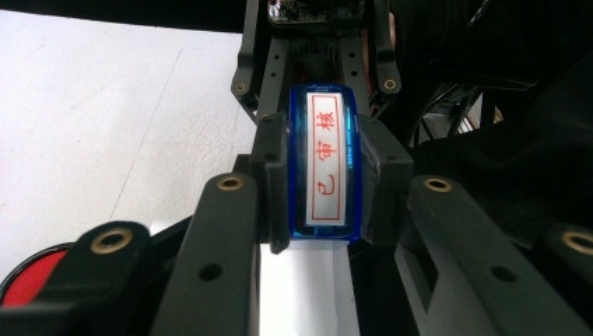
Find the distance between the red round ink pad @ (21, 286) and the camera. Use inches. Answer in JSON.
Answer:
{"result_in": 7.9}
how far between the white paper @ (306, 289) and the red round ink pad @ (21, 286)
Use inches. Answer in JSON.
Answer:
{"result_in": 7.6}
